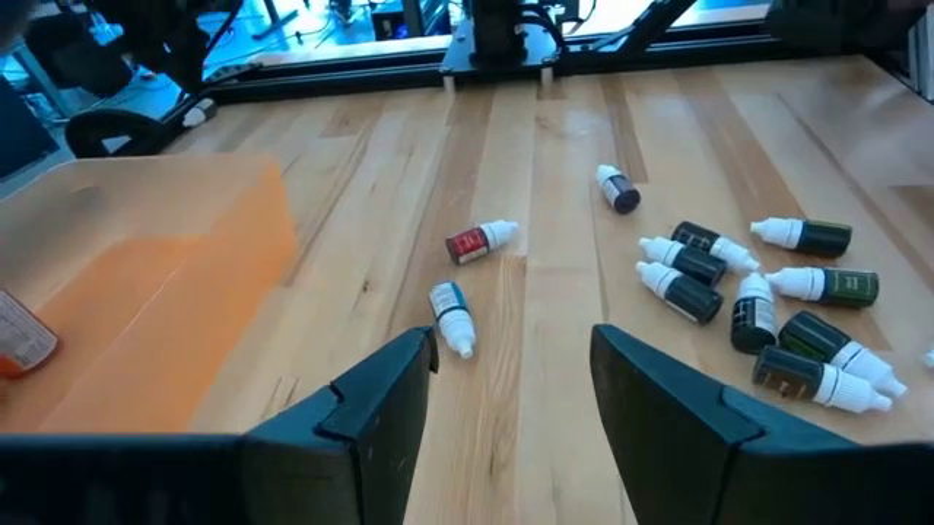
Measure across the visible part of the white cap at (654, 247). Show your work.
True size: about 2.2 cm
Opposite edges: (640, 244), (676, 254)
Size in pixels = sqrt((676 - 640)^2 + (254 - 244)^2) = 37 px
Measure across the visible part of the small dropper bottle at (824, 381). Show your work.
True size: about 1.7 cm
Opposite edges: (817, 402), (830, 364)
Size in pixels = sqrt((830 - 817)^2 + (402 - 364)^2) = 40 px
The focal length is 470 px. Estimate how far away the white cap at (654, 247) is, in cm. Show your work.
Depth = focal length * true size / size in pixels = 470 * 2.2 / 37 = 27.9 cm
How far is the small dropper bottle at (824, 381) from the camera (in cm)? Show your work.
Depth = focal length * true size / size in pixels = 470 * 1.7 / 40 = 20.0 cm
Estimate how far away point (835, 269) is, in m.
0.241
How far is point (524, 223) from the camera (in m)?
0.331
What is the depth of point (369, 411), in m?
0.066
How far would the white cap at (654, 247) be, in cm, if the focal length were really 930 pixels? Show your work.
Depth = focal length * true size / size in pixels = 930 * 2.2 / 37 = 55.3 cm
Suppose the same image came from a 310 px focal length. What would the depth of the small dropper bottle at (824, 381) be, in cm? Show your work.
Depth = focal length * true size / size in pixels = 310 * 1.7 / 40 = 13.2 cm
